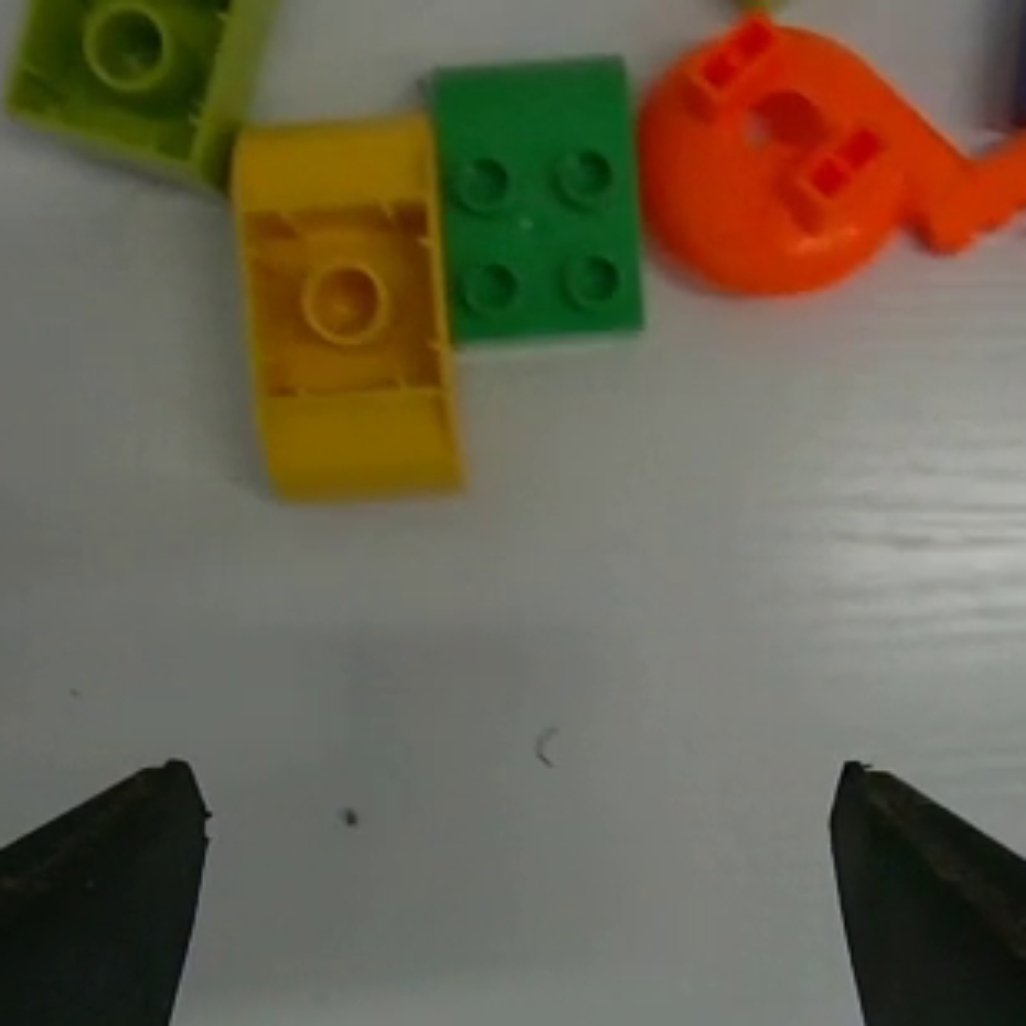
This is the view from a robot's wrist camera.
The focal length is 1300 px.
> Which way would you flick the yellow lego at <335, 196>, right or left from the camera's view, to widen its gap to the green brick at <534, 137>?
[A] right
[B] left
B
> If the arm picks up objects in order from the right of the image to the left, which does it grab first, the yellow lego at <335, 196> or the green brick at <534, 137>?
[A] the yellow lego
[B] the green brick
B
